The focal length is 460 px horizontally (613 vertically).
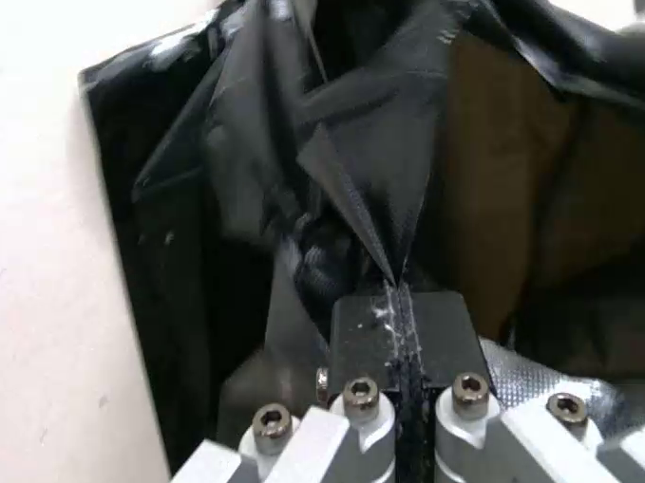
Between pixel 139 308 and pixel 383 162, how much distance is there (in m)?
0.14

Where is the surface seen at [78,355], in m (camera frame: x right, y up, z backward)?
(-0.107, -0.038, -0.212)

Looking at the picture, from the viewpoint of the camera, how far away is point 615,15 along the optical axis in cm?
34.7

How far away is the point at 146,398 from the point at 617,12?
390 millimetres

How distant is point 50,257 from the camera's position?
20.2cm

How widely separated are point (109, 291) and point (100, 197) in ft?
0.10

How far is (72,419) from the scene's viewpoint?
0.22 m

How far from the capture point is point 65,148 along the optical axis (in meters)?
0.20

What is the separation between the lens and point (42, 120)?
19.8cm

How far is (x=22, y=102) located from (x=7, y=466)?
0.12 metres

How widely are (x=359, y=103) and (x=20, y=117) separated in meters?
0.14

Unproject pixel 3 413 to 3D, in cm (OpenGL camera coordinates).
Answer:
(-13.4, -5.4, -20.3)

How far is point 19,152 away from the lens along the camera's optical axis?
193mm

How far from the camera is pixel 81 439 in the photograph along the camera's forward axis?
219 millimetres

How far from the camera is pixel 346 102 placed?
0.497 feet

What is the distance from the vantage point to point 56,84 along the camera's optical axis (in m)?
0.20

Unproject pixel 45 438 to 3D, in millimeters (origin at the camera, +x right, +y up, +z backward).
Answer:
(-122, -66, -212)
